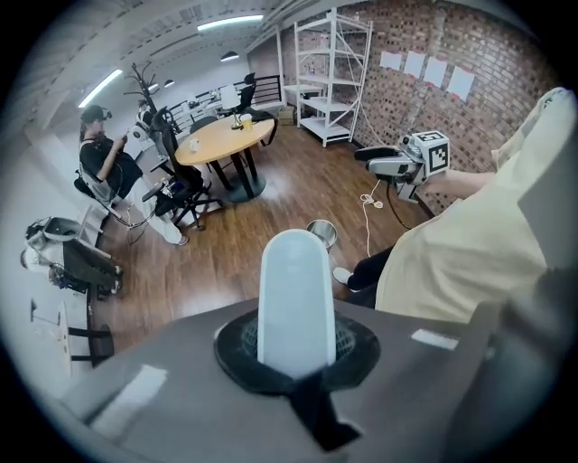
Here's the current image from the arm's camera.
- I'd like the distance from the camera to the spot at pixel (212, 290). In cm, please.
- about 106.4 cm
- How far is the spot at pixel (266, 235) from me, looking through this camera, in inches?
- about 51.7 in
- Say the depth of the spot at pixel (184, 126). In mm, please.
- about 2956 mm
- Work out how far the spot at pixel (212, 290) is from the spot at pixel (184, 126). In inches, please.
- about 189.1 in
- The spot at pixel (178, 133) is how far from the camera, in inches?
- about 114.9 in
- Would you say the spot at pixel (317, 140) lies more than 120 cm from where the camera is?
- yes
